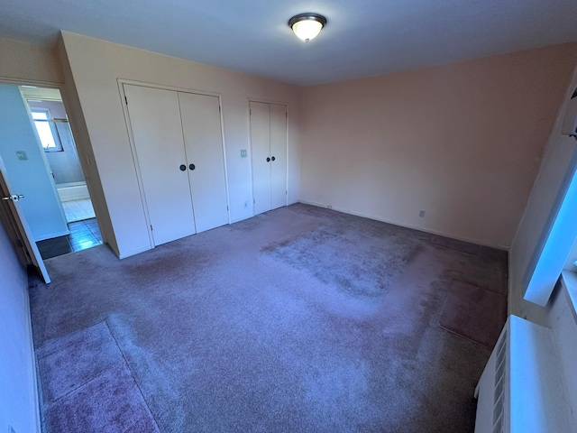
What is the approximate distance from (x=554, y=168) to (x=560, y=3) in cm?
122

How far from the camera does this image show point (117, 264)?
271 centimetres

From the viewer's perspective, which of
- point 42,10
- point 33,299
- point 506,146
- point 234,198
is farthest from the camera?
point 234,198

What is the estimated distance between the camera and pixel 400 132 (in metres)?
3.55

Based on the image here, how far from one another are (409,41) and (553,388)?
2773 mm

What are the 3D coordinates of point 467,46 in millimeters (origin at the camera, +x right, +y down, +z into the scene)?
(1860, -1766, 2385)

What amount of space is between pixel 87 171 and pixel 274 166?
9.25ft

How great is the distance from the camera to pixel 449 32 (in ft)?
6.73

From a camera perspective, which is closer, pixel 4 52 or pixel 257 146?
pixel 4 52

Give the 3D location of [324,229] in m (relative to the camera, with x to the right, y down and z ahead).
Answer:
(0.58, 0.21, 3.74)

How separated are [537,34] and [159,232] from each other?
4577 millimetres

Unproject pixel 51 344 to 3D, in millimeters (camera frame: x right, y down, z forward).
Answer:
(-1719, 927, 1667)

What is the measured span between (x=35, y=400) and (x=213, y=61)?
3481mm

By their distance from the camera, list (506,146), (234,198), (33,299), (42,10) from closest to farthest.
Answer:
1. (42,10)
2. (33,299)
3. (506,146)
4. (234,198)

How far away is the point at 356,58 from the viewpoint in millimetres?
2768

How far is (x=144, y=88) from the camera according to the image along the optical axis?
265 cm

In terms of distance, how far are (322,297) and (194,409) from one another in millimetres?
1276

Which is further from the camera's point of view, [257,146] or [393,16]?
[257,146]

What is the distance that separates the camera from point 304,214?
4.48 metres

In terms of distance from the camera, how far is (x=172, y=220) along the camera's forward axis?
3256mm

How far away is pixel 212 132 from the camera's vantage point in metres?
3.36

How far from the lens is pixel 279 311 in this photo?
200 cm

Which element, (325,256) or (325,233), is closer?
(325,256)
